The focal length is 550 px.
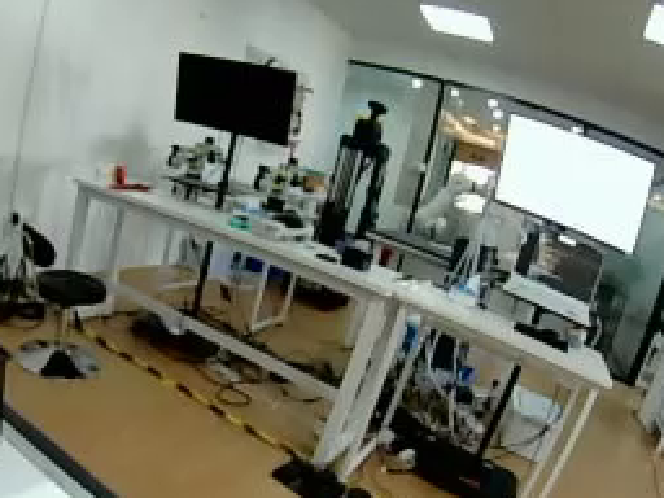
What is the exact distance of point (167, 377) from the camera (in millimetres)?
2313

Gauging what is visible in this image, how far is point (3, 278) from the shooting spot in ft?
8.667

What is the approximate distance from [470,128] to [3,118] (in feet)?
15.547

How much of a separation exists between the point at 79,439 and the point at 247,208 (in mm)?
1172

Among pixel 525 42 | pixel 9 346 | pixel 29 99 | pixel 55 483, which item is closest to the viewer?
pixel 55 483

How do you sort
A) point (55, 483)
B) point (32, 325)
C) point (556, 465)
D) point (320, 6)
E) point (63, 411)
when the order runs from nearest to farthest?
point (55, 483)
point (556, 465)
point (63, 411)
point (32, 325)
point (320, 6)

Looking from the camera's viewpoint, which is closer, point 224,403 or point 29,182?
point 224,403

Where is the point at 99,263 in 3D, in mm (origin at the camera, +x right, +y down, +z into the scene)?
(-1496, 77, 3317)

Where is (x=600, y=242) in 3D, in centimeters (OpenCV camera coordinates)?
(105.5, -5.6, 194.1)

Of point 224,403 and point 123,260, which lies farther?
point 123,260

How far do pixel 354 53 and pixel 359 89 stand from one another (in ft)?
1.479

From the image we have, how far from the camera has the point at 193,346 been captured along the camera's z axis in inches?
108.51

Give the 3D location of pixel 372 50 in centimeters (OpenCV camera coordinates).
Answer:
(57.2, -226.7, 606.0)

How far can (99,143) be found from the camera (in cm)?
315.6

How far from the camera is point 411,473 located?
7.137 feet

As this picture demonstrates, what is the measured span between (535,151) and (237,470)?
1628 millimetres

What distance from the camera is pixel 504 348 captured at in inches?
64.92

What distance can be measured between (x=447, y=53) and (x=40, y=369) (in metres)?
5.237

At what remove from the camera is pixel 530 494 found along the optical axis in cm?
224.2

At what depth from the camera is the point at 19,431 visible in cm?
43.9

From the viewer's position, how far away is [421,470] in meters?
2.207

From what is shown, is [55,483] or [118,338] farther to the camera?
[118,338]

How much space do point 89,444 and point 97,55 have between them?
2.350 metres
